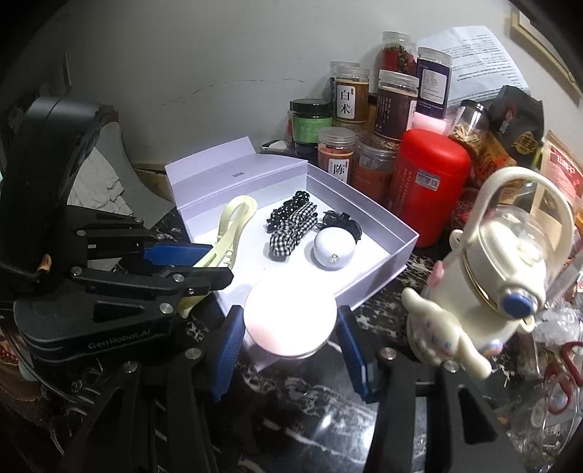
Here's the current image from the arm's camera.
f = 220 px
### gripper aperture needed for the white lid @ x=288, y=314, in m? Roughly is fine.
0.05 m

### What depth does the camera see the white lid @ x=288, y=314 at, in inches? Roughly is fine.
4 in

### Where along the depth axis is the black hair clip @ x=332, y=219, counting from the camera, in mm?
302 mm

